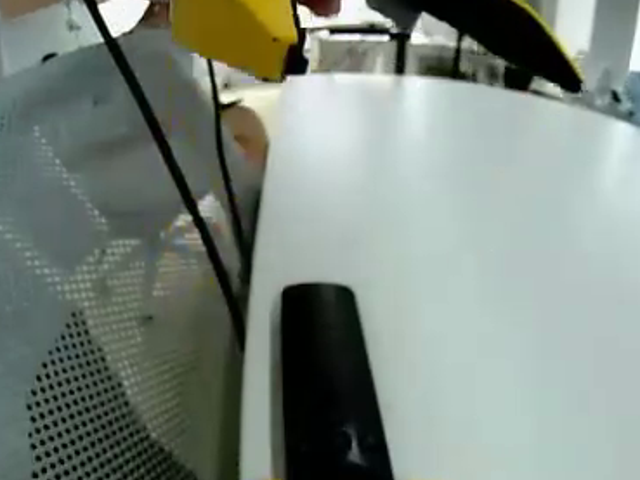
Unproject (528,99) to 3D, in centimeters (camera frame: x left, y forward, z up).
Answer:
(-44.2, 67.2, 32.9)

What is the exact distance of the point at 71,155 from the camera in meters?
0.182

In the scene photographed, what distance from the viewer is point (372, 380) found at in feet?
0.457

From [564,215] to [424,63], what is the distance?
211.7cm

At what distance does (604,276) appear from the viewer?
203mm

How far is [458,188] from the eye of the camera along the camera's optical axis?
0.293 m

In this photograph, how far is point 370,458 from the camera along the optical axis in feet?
0.351

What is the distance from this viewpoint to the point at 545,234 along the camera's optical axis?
0.787 ft

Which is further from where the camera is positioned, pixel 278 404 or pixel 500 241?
pixel 500 241

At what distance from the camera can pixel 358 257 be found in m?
0.216

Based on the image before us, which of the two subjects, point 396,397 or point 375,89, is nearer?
point 396,397

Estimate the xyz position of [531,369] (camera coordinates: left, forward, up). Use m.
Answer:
(-0.102, 0.147, -0.059)

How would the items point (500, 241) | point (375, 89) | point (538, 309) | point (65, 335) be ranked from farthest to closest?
point (375, 89) → point (500, 241) → point (538, 309) → point (65, 335)

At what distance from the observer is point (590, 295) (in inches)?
7.37

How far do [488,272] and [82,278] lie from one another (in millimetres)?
232

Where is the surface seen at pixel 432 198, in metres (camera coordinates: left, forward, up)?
(-0.087, 0.276, 0.034)

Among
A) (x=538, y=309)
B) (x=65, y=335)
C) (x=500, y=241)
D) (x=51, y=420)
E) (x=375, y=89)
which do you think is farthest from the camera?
(x=375, y=89)

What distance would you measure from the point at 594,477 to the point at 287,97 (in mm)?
576

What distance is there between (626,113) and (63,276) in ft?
9.769

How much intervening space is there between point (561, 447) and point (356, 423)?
93 millimetres

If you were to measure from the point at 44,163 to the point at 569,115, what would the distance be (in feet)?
2.773

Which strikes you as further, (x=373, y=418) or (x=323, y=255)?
(x=323, y=255)

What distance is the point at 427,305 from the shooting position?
7.21 inches
